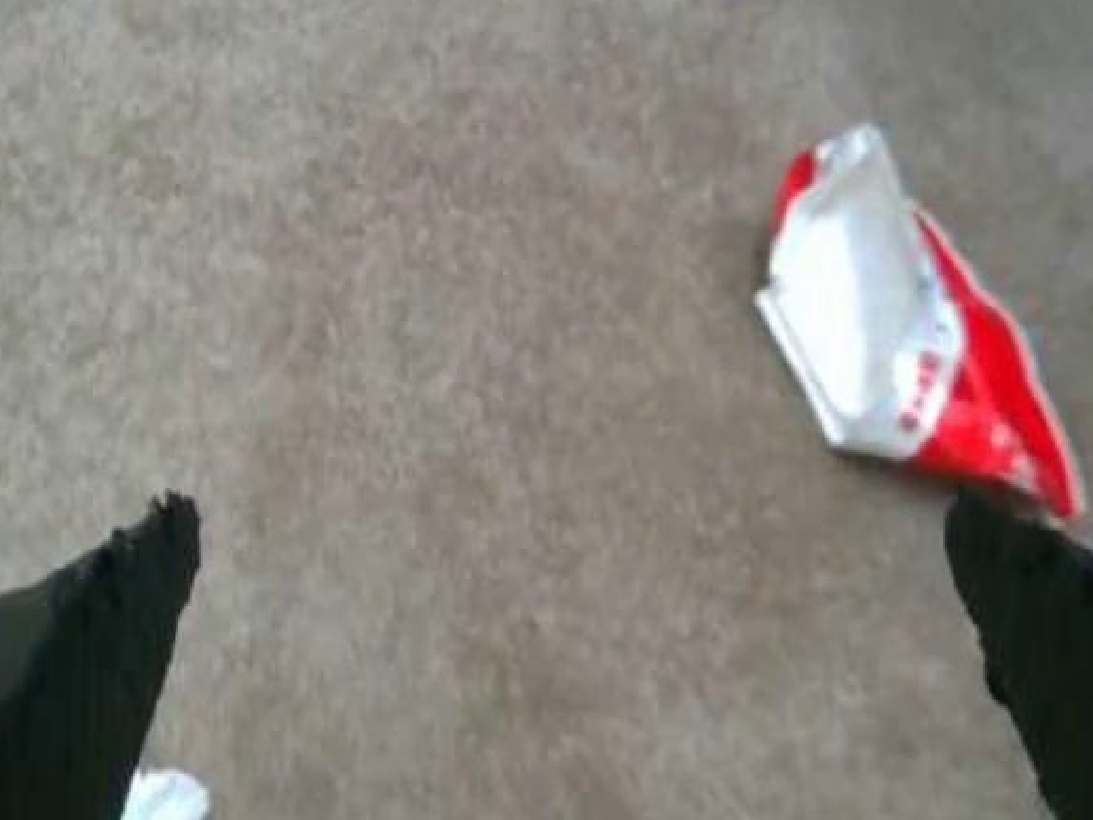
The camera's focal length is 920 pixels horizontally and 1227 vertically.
What's the camera's distance to the red-white snack packet at (911, 335)? 14 inches
the red-white snack packet at (911, 335) how wide 4 inches
